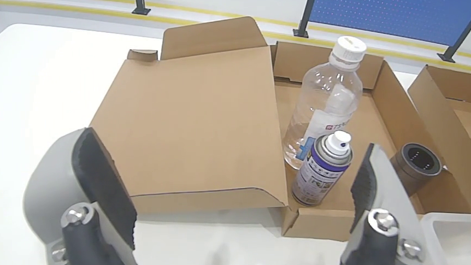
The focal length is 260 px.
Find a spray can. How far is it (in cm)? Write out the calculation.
Position in the image: (322, 171)
Endpoints: (306, 155), (339, 178)
Span in the image = √((339 − 306)² + (178 − 155)²) = 40 px
True span ≈ 4.1 cm
Depth = focal length × true span ÷ span in the image = 260 × 4.1 ÷ 40 = 26.6 cm
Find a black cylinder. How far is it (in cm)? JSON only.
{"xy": [416, 162], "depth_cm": 32.4}
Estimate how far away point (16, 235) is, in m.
0.27
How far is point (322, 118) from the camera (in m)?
0.29
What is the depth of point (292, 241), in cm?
30.1
